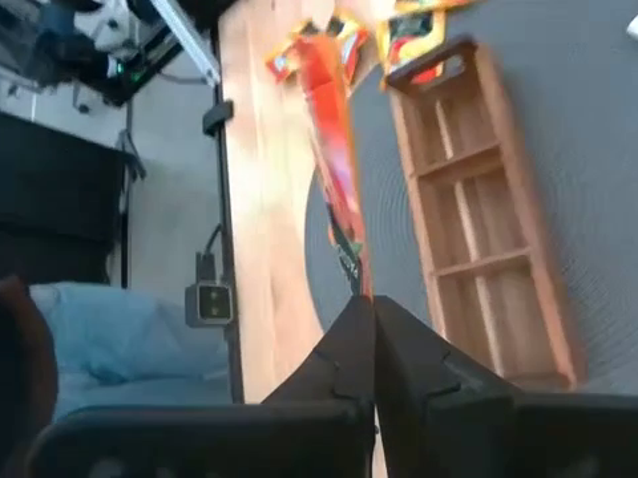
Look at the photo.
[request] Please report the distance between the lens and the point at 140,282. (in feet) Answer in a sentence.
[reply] I'd estimate 7.2 ft.
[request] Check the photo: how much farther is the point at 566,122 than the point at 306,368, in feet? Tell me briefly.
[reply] Something like 0.8 ft.
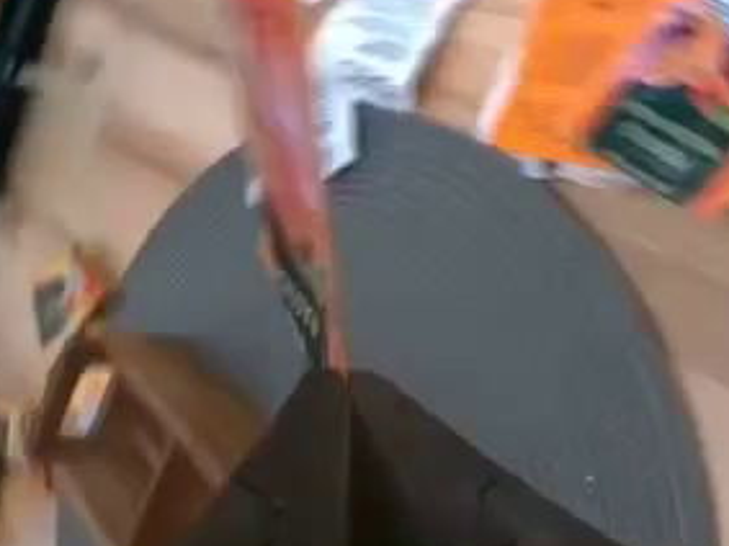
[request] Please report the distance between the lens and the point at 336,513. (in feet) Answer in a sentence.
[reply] I'd estimate 0.2 ft.
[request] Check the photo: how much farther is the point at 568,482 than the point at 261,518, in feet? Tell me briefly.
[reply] Something like 0.7 ft.
